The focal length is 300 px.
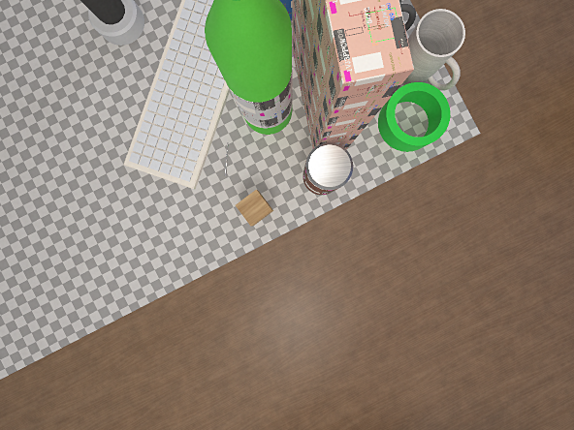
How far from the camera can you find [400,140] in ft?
1.570

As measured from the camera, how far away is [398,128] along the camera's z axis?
477 millimetres

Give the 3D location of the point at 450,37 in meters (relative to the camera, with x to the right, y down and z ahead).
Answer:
(0.251, -0.274, 0.448)

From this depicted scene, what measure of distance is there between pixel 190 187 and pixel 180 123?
0.367 ft

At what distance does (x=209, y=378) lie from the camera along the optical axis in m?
1.401

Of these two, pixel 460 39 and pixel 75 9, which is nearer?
pixel 460 39

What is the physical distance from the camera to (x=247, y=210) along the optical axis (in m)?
0.487

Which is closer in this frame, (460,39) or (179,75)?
(460,39)

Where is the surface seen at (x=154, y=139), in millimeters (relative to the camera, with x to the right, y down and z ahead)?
(-229, -130, 516)

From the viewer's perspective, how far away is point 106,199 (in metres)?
0.536

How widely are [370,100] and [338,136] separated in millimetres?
122

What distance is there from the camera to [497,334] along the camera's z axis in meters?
1.373

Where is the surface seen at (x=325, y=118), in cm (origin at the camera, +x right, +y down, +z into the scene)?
(4.4, -11.0, 33.6)

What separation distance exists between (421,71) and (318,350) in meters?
1.261

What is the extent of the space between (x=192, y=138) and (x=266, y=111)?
0.558 ft

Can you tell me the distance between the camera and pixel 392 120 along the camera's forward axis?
477 mm

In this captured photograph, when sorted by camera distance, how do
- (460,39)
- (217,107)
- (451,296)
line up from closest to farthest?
1. (460,39)
2. (217,107)
3. (451,296)

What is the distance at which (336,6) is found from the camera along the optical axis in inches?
8.89

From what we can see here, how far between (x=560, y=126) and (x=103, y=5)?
1806 millimetres

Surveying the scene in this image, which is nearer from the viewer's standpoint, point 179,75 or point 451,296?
point 179,75

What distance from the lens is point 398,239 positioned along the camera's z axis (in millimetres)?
1379

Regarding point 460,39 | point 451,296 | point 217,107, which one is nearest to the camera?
point 460,39

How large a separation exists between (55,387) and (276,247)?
3.978 feet
